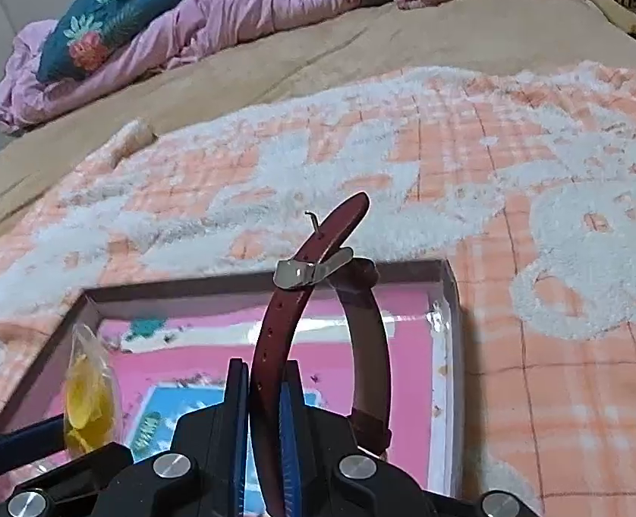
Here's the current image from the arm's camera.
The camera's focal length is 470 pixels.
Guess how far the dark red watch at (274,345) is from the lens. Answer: approximately 0.126 metres
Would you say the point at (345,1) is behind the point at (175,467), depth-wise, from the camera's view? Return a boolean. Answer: true
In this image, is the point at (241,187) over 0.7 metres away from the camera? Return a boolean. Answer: false
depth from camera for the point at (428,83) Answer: approximately 0.636 metres
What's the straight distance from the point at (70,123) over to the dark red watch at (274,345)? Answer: approximately 1.413 metres
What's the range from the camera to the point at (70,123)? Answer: approximately 1.246 metres
